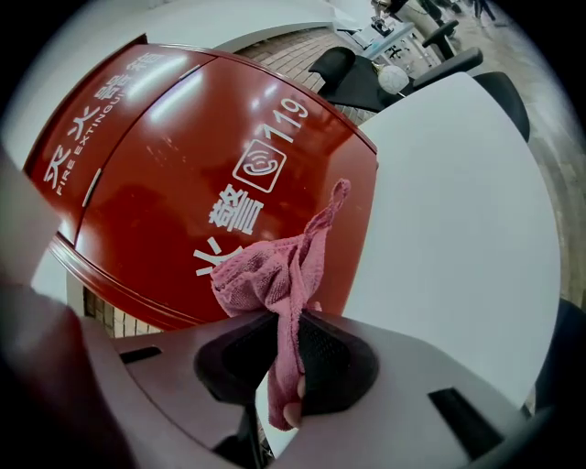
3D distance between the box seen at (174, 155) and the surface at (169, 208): 45 mm
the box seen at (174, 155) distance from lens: 81 mm
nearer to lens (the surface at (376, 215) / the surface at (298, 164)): the surface at (298, 164)
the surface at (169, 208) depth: 82 mm
